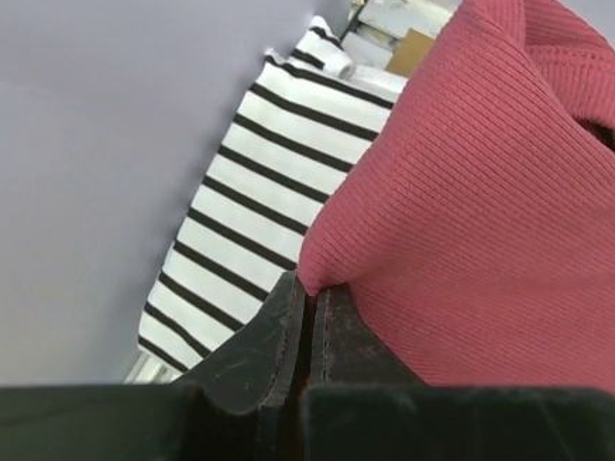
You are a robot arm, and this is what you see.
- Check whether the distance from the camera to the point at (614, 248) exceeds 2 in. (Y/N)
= Y
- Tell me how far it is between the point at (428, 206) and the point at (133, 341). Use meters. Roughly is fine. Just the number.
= 0.25
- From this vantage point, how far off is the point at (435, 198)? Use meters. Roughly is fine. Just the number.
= 0.12
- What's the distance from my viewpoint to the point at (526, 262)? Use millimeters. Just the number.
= 138
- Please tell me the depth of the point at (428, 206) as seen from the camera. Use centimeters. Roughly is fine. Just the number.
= 12
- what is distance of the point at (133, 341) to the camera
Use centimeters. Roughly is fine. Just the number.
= 33
